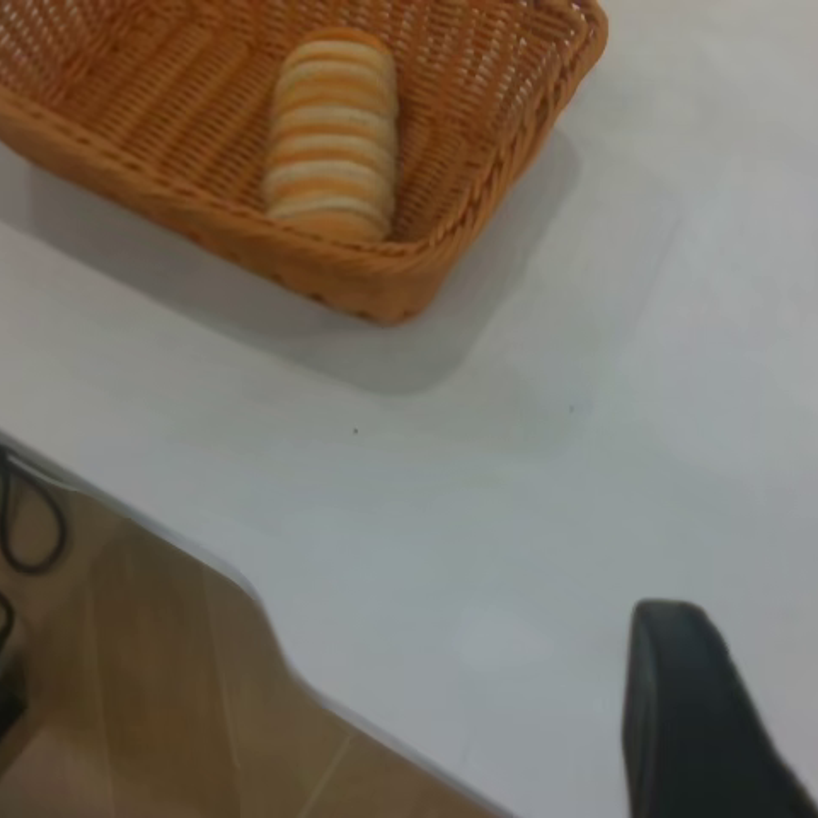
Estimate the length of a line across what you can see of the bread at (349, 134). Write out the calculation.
True span ≈ 6.0 cm
Endpoints: (271, 131), (395, 137)
Span in the image = sqrt((395 - 271)^2 + (137 - 131)^2) = 124 px
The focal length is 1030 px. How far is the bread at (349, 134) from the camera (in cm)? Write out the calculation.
Distance = focal length * true span / span in the image = 1030 * 6.0 / 124 = 49.8 cm
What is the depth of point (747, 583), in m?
0.448
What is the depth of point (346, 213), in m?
0.471
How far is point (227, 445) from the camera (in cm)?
46.9
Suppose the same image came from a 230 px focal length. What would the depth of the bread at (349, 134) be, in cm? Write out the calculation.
Distance = focal length * true span / span in the image = 230 * 6.0 / 124 = 11.1 cm
